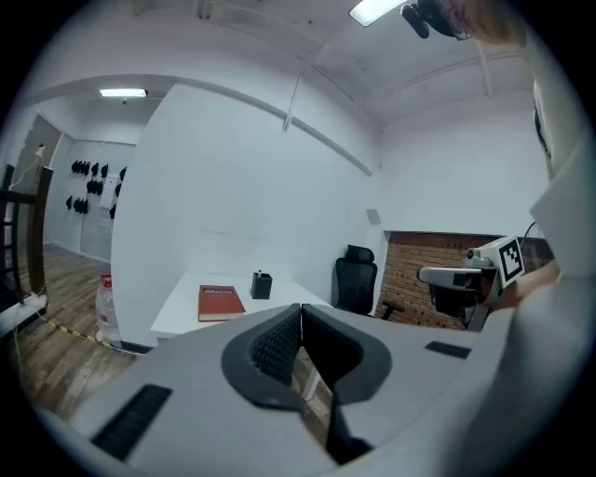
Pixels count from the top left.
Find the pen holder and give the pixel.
261,285
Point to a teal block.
Not found
